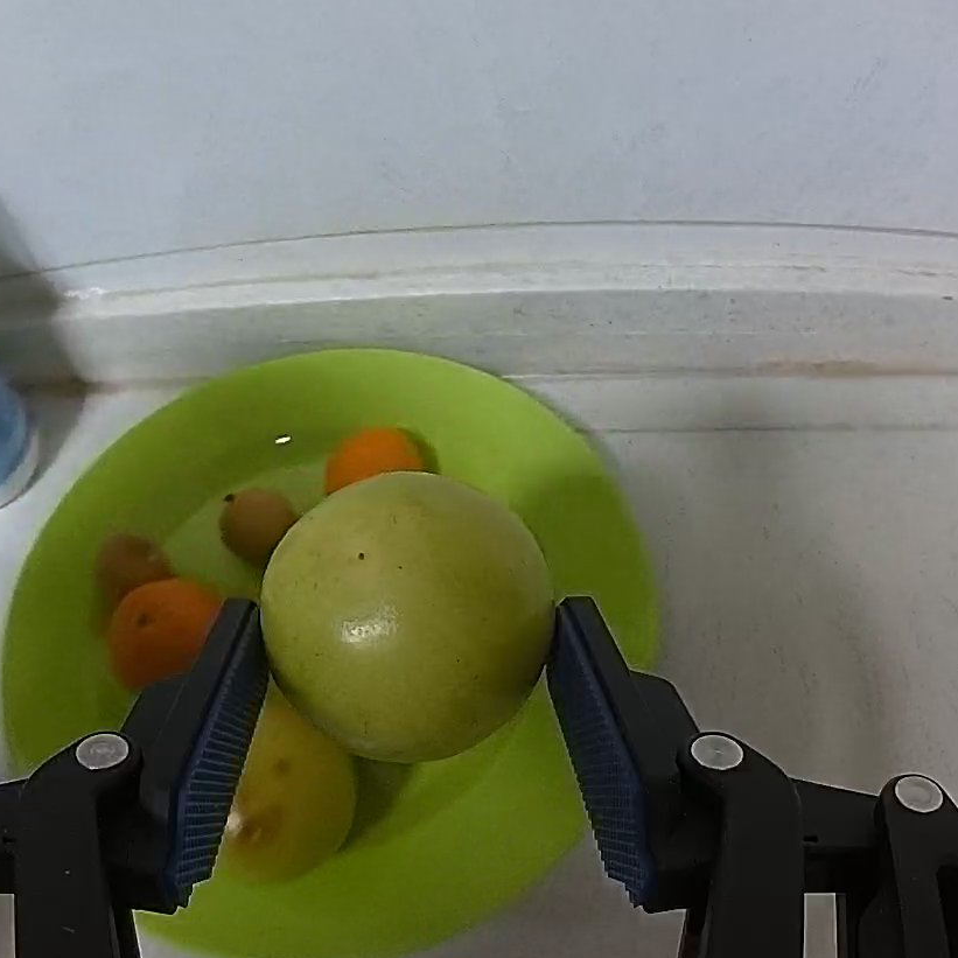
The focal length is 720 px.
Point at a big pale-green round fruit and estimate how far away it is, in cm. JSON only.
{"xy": [406, 605], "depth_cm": 9.8}
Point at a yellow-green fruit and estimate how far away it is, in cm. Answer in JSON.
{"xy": [295, 794], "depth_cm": 15.2}
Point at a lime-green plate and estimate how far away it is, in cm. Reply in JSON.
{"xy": [457, 836], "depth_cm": 17.0}
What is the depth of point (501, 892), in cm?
15.4
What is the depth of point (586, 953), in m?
0.15
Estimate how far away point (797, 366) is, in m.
0.27
